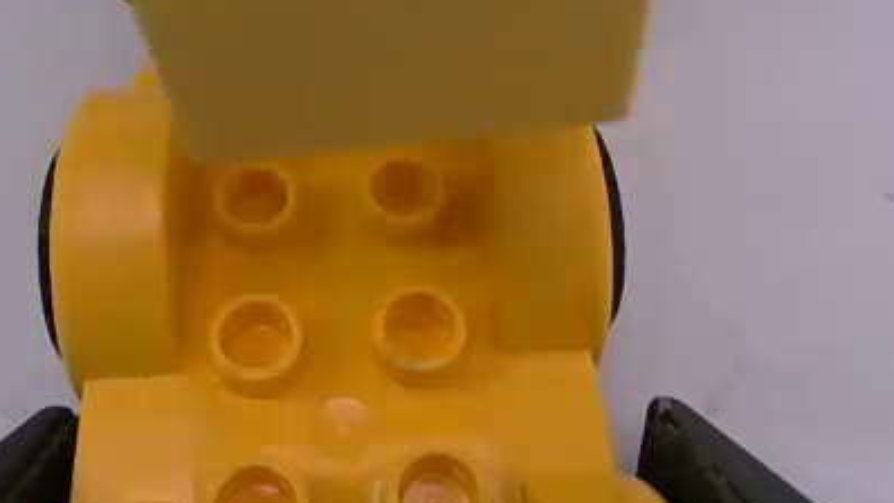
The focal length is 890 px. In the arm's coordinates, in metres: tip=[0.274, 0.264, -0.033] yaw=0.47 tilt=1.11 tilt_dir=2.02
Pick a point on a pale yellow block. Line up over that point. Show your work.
Pale yellow block: pixel (385, 32)
Where the gripper would land: (359, 454)
Error right in the image ~ 0.000 m
Error up in the image ~ 0.008 m
Image right, in the arm's axes = (cos(yaw), sin(yaw)) = (cos(0.47), sin(0.47)) = (0.892, 0.453)
Image up, in the arm's axes = (-sin(yaw), cos(yaw)) = (-0.453, 0.892)
Move = error right * image right + error up * image up = 0.000 * (0.892, 0.453) + 0.008 * (-0.453, 0.892) = (-0.004, 0.007) m
New position = tip + move = (0.274, 0.264) + (-0.004, 0.007) = (0.270, 0.271) m
Length of the move = sqrt((-0.004)**2 + 0.007**2) = 0.008 m
Lined up before the move (within 0.02 m)? 0.008 < 0.02, so yes
